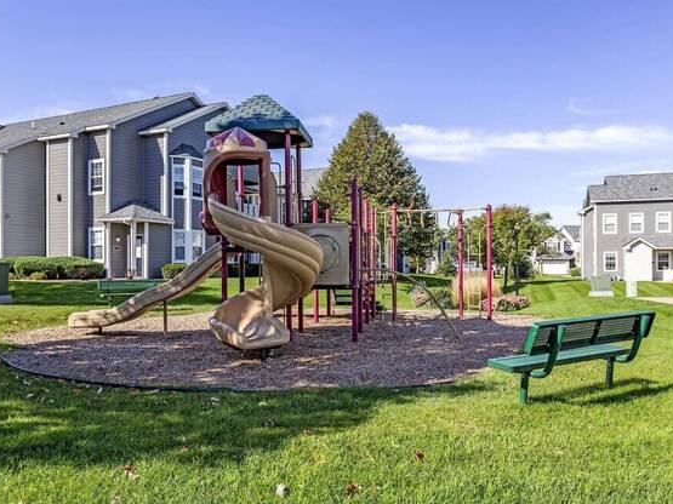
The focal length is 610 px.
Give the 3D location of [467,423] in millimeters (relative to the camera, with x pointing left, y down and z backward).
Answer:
(-1126, 1476, -5289)

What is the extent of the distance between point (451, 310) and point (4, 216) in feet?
73.6

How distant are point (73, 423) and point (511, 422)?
12.3ft

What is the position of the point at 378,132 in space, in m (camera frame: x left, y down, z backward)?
(-3.59, -10.13, -52.01)

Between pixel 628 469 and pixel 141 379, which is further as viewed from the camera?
pixel 141 379

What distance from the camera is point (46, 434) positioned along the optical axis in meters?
4.80

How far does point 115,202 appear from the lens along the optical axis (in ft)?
98.6

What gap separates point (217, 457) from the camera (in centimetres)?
429

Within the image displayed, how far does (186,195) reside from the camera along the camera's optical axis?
31.2 meters

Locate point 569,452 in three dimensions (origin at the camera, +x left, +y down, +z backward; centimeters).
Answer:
(-171, 148, -454)

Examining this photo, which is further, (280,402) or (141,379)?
(141,379)

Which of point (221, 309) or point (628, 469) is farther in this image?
point (221, 309)

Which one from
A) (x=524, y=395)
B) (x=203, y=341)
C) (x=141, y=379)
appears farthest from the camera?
(x=203, y=341)

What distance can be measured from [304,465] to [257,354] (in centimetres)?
507

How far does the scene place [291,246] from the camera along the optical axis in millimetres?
8662

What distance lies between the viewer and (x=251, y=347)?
8403mm

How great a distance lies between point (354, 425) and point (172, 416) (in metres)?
1.64

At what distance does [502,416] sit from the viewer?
18.1 feet

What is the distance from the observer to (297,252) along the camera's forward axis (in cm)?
877

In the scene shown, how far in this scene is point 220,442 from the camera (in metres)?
4.62

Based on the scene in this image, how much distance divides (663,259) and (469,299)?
29.9 m

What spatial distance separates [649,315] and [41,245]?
30.1m

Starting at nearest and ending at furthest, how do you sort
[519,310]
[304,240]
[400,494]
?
[400,494] < [304,240] < [519,310]
